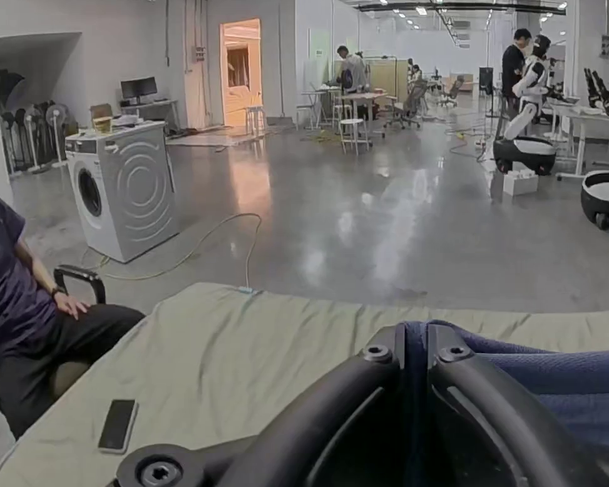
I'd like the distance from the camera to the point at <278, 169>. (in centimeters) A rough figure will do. 435
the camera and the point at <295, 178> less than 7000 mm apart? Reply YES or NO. YES
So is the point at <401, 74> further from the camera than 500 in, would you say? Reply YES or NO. NO
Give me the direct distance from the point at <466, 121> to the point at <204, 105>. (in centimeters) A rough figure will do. 542
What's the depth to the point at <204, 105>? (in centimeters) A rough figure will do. 724
